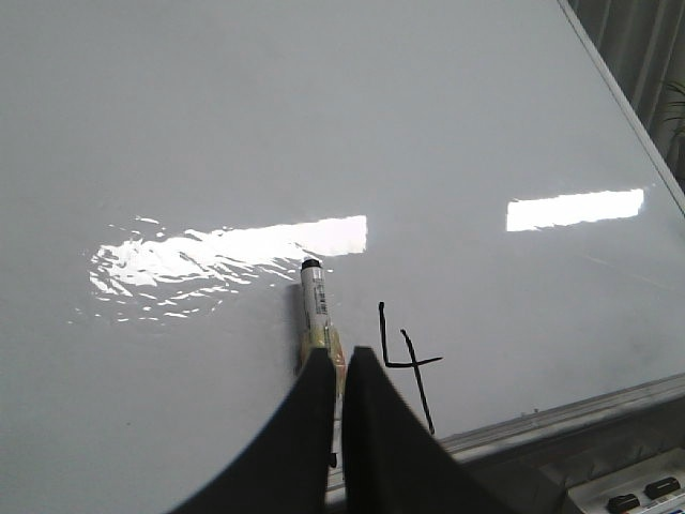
the marker seen at (313, 306) further than 58cm from cam
A: No B: Yes
A
Can you tell if the point at (233, 376) is more than 80cm away from the camera?
A: Yes B: No
B
How far does the camera sit from the point at (612, 362)?
A: 46cm B: 6cm C: 12cm D: 23cm
A
How far off is the point at (654, 328) from whoever took this picture?
A: 31cm B: 80cm C: 127cm D: 50cm
D
is the camera less than 60cm away from the point at (40, 380)
A: Yes B: No
A
Let me know the depth of the point at (35, 243).
A: 166cm B: 55cm C: 32cm D: 96cm
C
What depth would a depth sensor at the camera report for the point at (422, 392)?
A: 68cm B: 21cm C: 37cm
C
camera to the point at (199, 237) distance pls
A: 36cm B: 18cm
A
